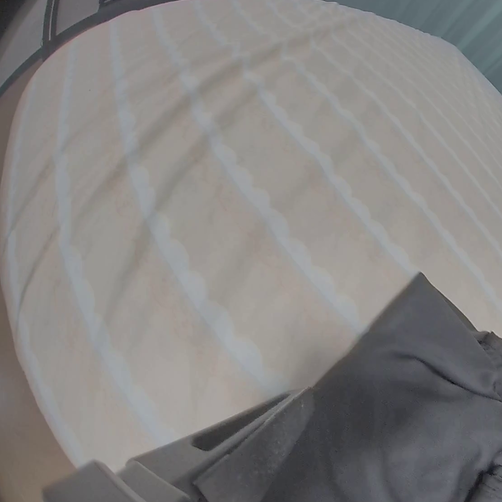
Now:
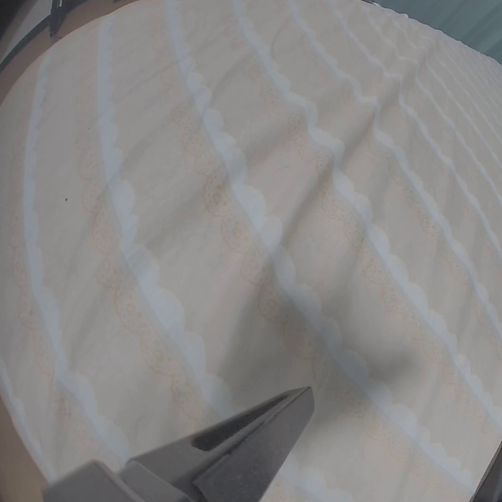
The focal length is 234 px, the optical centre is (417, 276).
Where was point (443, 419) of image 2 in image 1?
[308, 213]
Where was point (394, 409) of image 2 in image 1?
[252, 183]
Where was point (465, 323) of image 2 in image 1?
[348, 151]
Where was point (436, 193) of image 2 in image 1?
[332, 78]
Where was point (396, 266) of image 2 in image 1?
[281, 104]
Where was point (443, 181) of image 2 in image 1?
[343, 74]
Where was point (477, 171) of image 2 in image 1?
[386, 77]
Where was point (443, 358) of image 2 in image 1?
[317, 164]
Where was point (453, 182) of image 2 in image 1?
[354, 76]
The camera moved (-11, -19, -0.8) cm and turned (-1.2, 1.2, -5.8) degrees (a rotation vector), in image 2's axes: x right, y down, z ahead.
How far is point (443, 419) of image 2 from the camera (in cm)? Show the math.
In image 1: (308, 213)
Lens distortion: too large to triangulate
Estimated depth ~ 18.5 cm
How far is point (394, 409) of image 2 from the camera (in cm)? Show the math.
In image 1: (252, 183)
Lens distortion: too large to triangulate
Estimated depth ~ 16.0 cm
